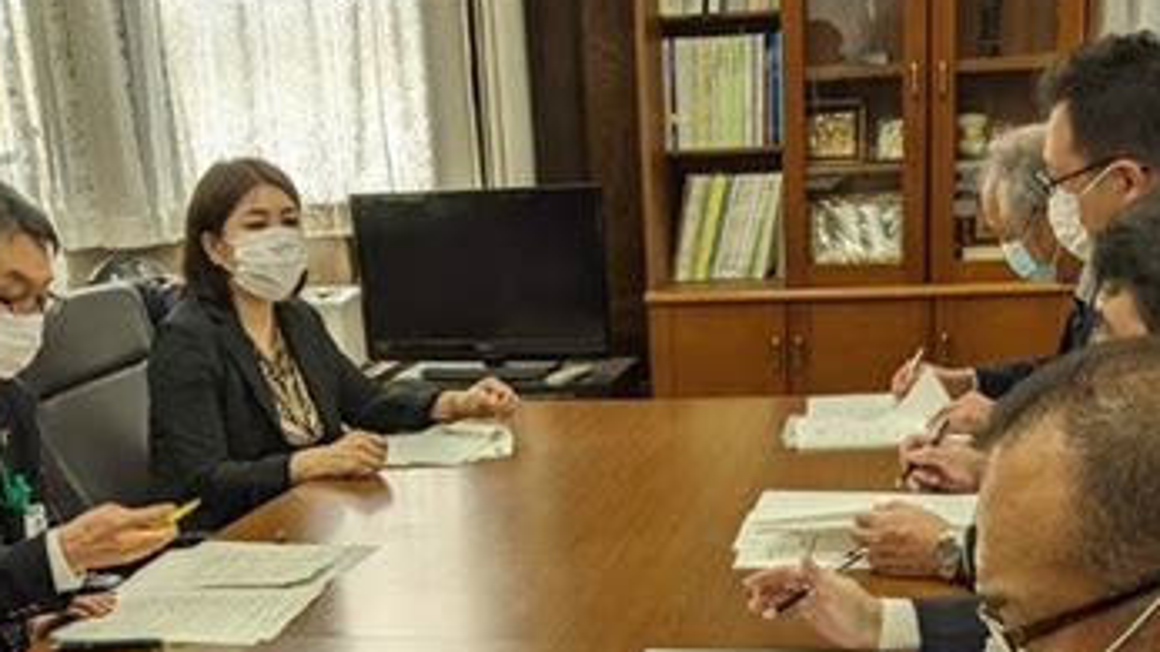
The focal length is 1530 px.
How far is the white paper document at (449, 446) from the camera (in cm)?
280.9
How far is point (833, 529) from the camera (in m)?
2.14
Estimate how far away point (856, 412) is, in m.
2.73
